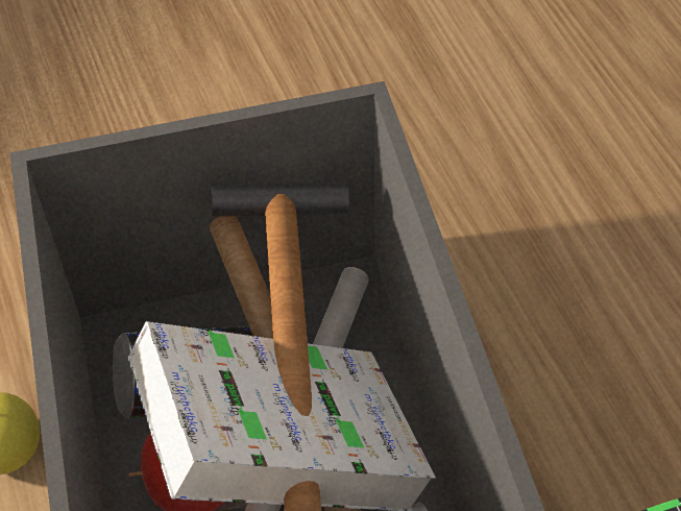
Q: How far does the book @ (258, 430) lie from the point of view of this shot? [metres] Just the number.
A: 0.827
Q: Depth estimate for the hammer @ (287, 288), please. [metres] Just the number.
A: 0.933
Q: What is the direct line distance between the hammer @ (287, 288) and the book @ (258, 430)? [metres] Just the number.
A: 0.141
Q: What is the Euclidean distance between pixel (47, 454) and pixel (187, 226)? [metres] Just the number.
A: 0.307
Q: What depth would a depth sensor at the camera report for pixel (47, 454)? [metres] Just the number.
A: 0.800
